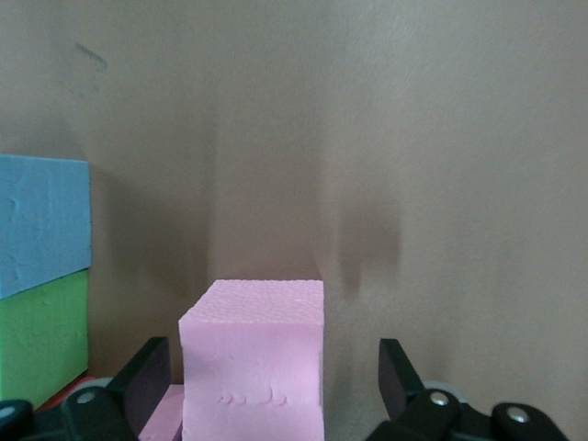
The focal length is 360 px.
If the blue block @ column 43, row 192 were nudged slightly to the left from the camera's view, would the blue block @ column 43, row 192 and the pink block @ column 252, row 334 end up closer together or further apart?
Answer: Further apart
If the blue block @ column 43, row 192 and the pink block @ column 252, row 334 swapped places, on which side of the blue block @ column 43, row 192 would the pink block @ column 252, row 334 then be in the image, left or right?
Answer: Left
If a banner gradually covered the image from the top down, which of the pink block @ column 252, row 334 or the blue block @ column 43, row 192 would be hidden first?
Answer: The blue block
